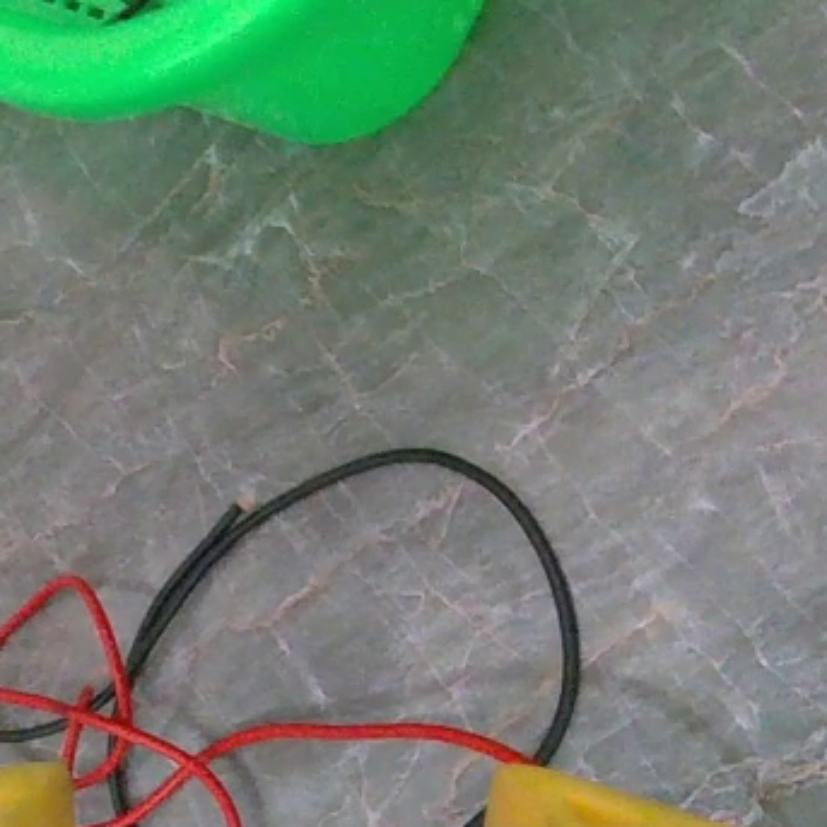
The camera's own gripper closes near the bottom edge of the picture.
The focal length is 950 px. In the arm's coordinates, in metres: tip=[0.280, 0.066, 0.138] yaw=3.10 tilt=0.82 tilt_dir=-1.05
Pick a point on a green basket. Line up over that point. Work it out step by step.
Green basket: pixel (314, 18)
Where the gripper would land: (571, 729)
Offset right in the image ≈ -0.011 m
Offset up in the image ≈ 0.114 m
Image right, in the arm's axes = (cos(yaw), sin(yaw)) = (cos(3.10), sin(3.10)) = (-0.999, 0.042)
Image up, in the arm's axes = (-sin(yaw), cos(yaw)) = (-0.042, -0.999)
Move = offset right * image right + offset up * image up = -0.011 * (-0.999, 0.042) + 0.114 * (-0.042, -0.999) = (0.006, -0.114) m
Goal = tip + move = (0.280, 0.066) + (0.006, -0.114) = (0.286, -0.048) m
Distance to move = sqrt(0.006^2 + (-0.114)^2) = 0.114 m
Lined up already (within 0.02 m)? 0.114 >= 0.02, so no
